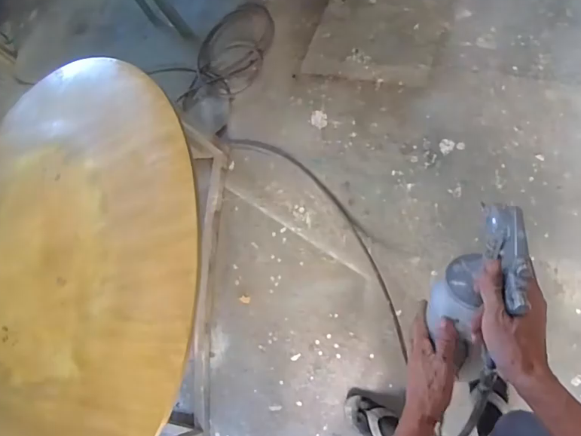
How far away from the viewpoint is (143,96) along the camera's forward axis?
1.043m

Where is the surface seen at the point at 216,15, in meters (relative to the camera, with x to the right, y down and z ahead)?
(-0.332, -0.780, 1.690)

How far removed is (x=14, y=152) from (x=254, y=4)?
3.375 feet

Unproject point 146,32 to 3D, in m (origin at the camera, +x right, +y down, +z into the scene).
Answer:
(-0.620, -0.725, 1.694)

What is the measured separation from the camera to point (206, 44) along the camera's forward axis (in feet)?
5.505

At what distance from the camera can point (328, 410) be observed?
1.273 meters

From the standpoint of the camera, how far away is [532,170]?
1198mm

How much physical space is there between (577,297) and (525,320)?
0.908 m

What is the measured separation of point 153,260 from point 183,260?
7.9 cm

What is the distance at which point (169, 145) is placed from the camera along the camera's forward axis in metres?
0.970

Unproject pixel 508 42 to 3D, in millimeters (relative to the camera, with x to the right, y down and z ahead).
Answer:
(664, -585, 1295)

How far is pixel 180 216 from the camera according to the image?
3.026ft

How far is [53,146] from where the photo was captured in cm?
113.3

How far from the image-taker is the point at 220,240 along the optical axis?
1.512 m

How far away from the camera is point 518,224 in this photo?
0.375 m
